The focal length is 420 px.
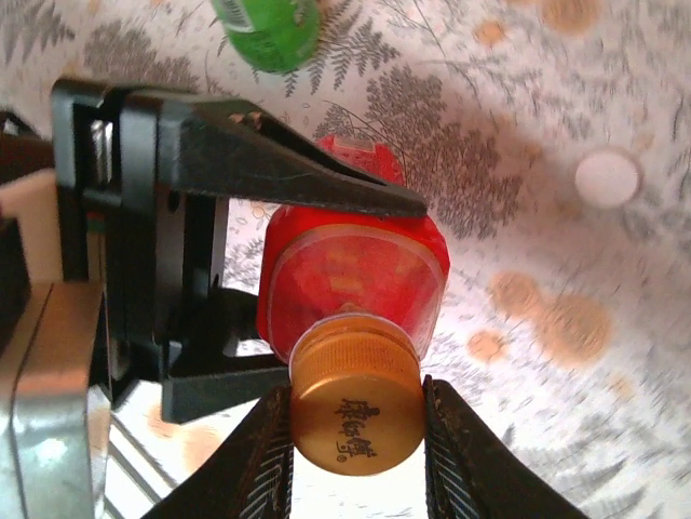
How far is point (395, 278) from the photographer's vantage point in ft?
0.391

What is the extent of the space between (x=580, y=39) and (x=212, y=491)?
345mm

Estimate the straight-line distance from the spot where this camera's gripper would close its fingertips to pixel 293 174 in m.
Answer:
0.061

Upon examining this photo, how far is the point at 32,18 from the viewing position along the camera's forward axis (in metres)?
0.373

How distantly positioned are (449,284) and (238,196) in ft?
0.659

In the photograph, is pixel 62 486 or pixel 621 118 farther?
pixel 621 118

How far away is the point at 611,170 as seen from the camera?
0.897ft

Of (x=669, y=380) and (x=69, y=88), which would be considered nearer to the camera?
(x=69, y=88)

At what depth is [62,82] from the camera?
0.327 feet

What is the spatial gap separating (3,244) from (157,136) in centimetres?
4.4

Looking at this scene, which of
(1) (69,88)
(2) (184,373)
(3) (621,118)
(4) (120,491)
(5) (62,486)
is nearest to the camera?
(5) (62,486)

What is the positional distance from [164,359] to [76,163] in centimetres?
7.0

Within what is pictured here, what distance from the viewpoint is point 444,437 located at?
0.244 feet

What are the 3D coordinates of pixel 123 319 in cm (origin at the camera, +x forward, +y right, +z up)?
(12.0, -6.4, -1.6)

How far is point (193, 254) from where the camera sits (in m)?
0.158

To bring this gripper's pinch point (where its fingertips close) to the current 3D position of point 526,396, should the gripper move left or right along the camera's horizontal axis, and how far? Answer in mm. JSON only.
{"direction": "right", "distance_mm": 112}

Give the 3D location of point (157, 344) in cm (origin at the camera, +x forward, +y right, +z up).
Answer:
(12.6, -5.7, -2.4)

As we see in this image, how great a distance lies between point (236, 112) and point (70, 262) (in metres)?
0.062

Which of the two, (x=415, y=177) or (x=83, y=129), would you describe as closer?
(x=83, y=129)

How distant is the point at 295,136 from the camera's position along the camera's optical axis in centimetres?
14.6

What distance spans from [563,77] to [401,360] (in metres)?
0.282

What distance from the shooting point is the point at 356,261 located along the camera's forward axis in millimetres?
118

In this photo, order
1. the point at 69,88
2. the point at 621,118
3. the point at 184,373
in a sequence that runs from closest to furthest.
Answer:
the point at 69,88 < the point at 184,373 < the point at 621,118

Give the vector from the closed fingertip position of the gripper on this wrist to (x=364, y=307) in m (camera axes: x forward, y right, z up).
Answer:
(0.019, 0.003, 0.020)

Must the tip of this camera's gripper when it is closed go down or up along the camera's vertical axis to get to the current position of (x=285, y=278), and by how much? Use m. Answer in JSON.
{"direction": "up", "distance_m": 0.028}

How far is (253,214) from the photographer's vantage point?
31.4cm

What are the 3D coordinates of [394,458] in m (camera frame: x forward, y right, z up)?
(0.060, 0.007, -0.028)
